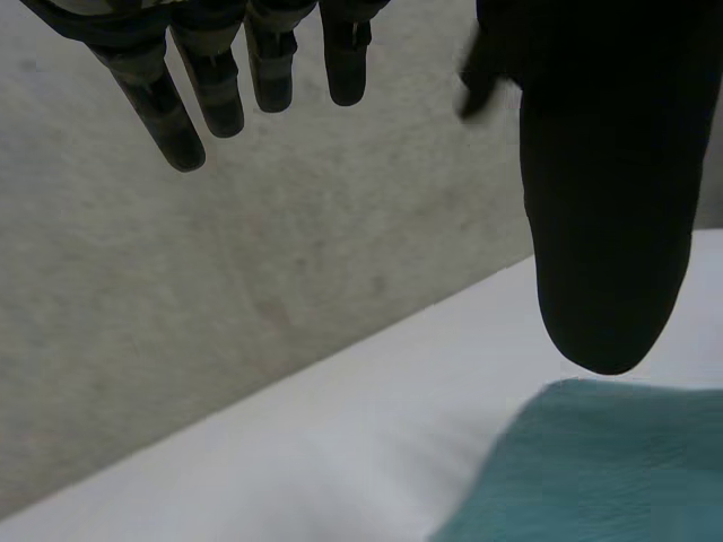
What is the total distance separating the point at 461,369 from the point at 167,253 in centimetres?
40.5

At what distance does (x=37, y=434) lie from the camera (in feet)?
1.739

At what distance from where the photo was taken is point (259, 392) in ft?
2.114

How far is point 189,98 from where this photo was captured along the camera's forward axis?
591 mm

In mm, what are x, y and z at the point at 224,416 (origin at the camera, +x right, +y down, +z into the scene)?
(-189, 193, 603)

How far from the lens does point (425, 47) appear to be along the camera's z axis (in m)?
0.757

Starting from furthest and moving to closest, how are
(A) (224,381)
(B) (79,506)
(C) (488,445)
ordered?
(A) (224,381), (B) (79,506), (C) (488,445)

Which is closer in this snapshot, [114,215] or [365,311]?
[114,215]

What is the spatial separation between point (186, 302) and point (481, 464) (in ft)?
1.436

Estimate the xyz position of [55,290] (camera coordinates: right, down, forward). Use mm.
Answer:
(-372, 19, 534)

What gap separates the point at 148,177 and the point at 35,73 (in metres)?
0.163

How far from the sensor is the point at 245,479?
43.4cm

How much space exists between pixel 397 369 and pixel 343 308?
0.581 feet

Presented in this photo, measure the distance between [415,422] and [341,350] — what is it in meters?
0.290

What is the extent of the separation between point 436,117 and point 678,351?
0.534 meters

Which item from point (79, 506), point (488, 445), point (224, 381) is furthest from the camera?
point (224, 381)

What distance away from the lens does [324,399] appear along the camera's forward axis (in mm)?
545

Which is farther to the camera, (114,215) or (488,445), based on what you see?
(114,215)

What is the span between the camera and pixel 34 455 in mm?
529

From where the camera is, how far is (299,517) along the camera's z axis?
353 millimetres

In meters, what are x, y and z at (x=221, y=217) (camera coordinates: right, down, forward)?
(-0.196, -0.080, 0.618)

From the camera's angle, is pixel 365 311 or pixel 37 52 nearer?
pixel 37 52

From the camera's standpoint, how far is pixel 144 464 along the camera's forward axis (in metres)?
0.540
